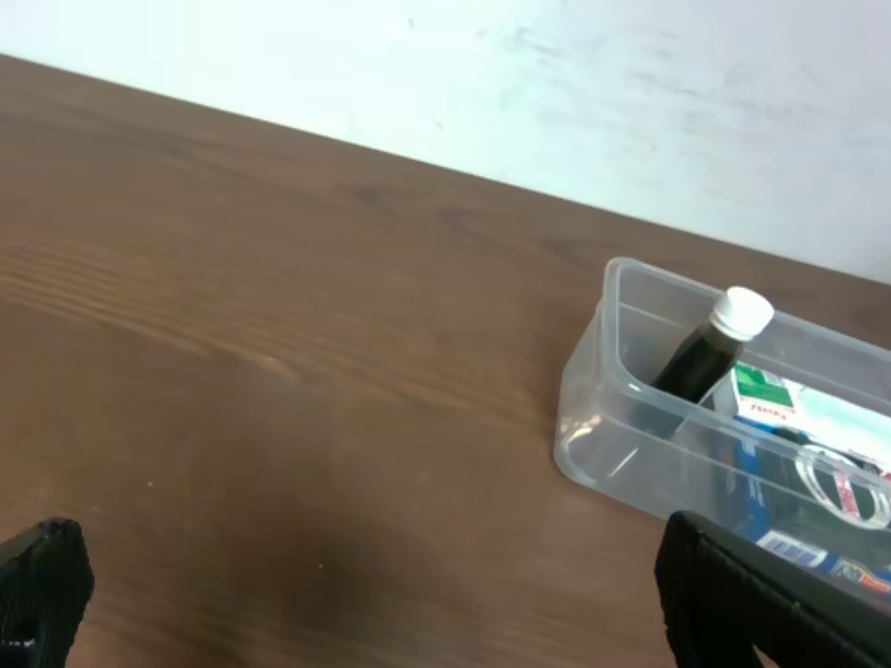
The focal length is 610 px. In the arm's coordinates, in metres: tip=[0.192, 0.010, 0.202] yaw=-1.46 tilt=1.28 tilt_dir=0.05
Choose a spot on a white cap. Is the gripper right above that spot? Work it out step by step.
White cap: pixel (745, 312)
Going straight down, the gripper lands: below the picture
Gap right in the picture ≈ 0.259 m
Gap up in the picture ≈ 0.227 m
Picture right, in the arm's axes = (cos(yaw), sin(yaw)) = (cos(-1.46), sin(-1.46)) = (0.111, -0.994)
Picture up, in the arm's axes = (-sin(yaw), cos(yaw)) = (0.994, 0.111)
Move = gap right · picture right + gap up · picture up = 0.259 · (0.111, -0.994) + 0.227 · (0.994, 0.111) = (0.254, -0.232) m
Goal = tip + move = (0.192, 0.010) + (0.254, -0.232) = (0.446, -0.222) m
Length of the move = √(0.254² + (-0.232)²) = 0.344 m
Lined up (within 0.02 m)? 0.344 ≥ 0.02, so no
